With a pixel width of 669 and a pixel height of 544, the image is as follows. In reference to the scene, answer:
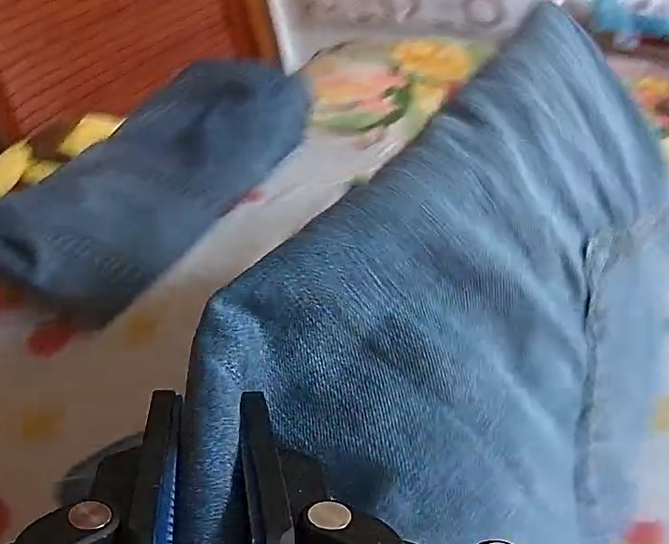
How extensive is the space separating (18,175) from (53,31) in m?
0.34

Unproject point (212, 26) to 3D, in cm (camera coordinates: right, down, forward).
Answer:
(-26.7, -57.9, 125.1)

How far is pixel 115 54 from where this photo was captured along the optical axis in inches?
40.08

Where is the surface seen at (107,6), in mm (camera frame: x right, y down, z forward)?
(-418, -523, 976)

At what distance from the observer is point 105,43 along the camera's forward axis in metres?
0.99

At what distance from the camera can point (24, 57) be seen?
827 mm

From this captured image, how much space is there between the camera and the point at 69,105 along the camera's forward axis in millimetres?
940

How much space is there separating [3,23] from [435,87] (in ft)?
2.99

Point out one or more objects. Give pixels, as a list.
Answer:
- blue jeans (463, 284)

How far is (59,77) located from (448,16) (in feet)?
5.01

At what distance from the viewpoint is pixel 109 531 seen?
71 millimetres

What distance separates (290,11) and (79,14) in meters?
1.48

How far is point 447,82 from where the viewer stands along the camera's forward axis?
1.28 m

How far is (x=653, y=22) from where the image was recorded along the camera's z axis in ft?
5.09

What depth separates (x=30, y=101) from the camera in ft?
2.81
